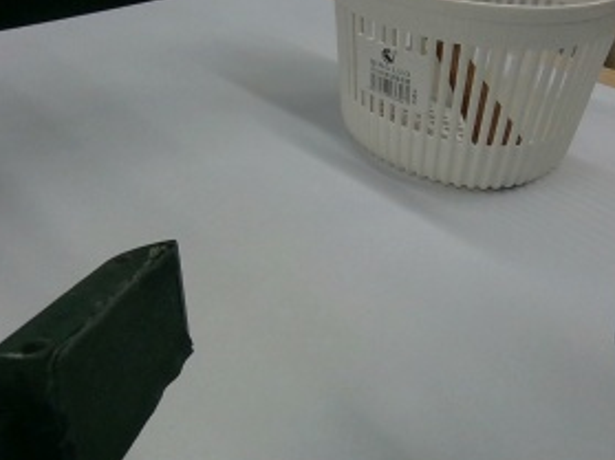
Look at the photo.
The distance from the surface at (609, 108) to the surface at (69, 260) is 366 mm.
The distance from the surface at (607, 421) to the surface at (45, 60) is 471 mm.
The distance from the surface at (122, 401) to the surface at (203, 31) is 460 mm.
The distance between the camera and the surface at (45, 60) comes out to 427 mm.
